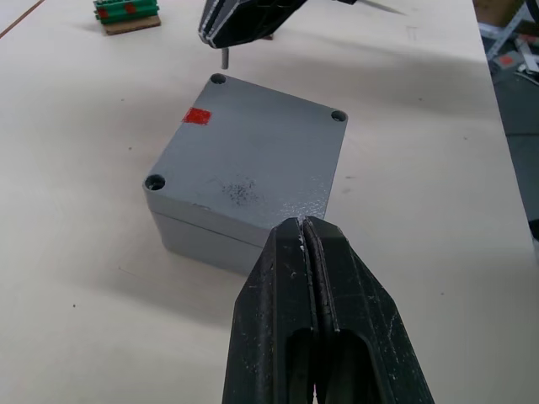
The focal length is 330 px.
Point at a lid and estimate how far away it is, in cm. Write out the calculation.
Location: (244, 160)
Endpoints: (173, 139), (330, 188)
Size in pixels = sqrt((330 - 173)**2 + (188 - 139)**2) = 164 px
Actual size ~ 6.6 cm
Distance = focal length * actual size / size in pixels = 330 * 6.6 / 164 = 13.3 cm
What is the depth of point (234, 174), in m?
0.132
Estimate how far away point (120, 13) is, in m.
0.246
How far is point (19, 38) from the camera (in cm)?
22.8
